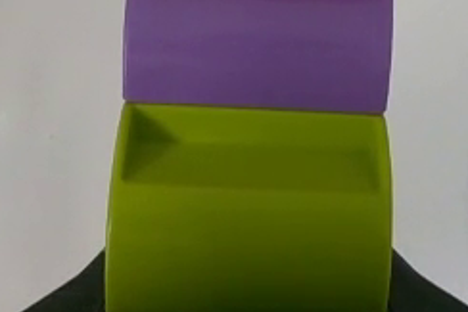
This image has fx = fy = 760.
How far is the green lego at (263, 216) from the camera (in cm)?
8.4
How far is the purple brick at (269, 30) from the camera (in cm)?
8.9
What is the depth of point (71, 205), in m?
0.488
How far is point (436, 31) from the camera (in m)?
0.335
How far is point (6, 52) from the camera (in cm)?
58.1
